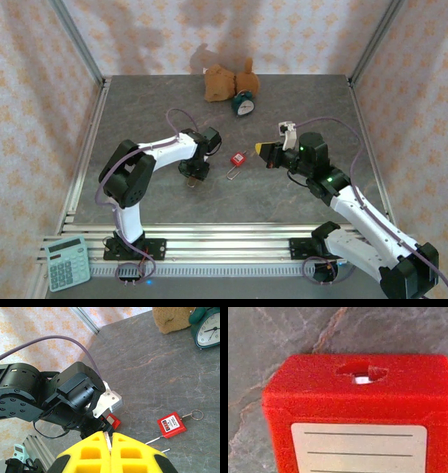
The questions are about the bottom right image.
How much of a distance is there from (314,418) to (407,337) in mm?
29

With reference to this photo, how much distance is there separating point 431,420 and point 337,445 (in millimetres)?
20

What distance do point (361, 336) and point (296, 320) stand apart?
0.016 meters

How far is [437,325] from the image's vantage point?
7.1cm

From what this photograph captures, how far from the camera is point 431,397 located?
0.195ft

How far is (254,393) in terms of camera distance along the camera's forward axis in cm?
9.2

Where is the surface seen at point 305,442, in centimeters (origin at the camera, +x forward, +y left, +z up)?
(6.9, 0.7, -1.1)

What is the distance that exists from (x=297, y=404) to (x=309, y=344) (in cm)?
2.1

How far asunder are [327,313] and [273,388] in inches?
0.87

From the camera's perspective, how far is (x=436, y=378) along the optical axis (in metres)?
0.064

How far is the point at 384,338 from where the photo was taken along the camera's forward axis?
0.076 metres

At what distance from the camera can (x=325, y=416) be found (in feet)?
0.213

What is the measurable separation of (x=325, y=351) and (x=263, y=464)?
0.045 metres

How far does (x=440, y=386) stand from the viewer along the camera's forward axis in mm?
62

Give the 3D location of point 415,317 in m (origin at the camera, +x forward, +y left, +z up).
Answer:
(0.072, -0.017, 0.016)

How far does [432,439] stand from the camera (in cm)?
6.3

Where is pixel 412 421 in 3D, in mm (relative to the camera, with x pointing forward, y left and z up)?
(62, -14, -6)

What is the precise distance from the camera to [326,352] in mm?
81
